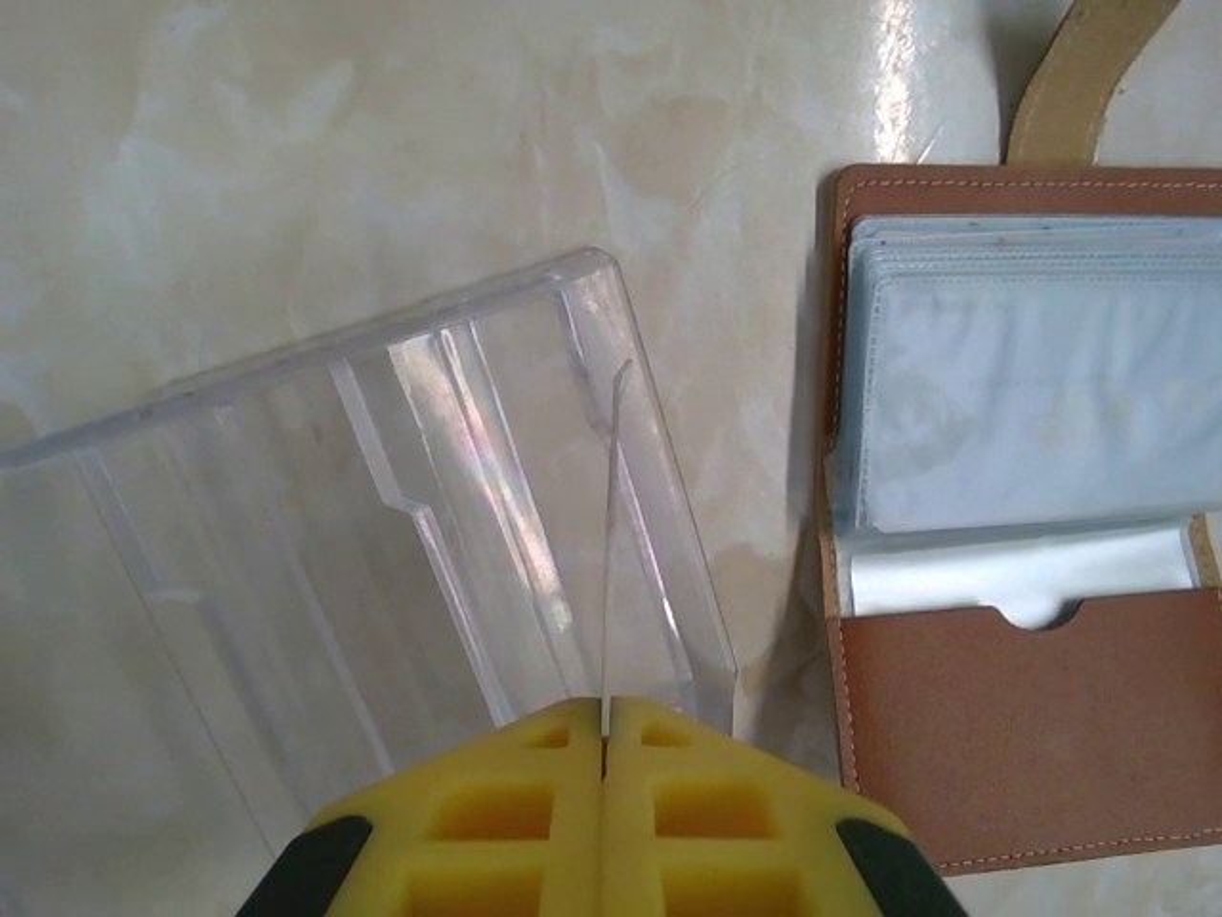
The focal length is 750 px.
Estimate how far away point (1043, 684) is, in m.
0.174
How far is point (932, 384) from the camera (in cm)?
15.9
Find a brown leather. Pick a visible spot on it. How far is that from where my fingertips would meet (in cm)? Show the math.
Where the fingertips would meet: at (604, 739), depth ≈ 9.4 cm
Brown leather: at (1020, 746), depth ≈ 17.2 cm
Ahead = object depth − fingertip depth = 17.2 − 9.4 = 7.8 cm
Right of the fingertips ≈ 9.7 cm
Down from the fingertips ≈ 3.1 cm
Total distance = √(ahead² + right² + down²) = √(7.8² + 9.7² + 3.1²) = 12.8 cm
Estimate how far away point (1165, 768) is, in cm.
17.5
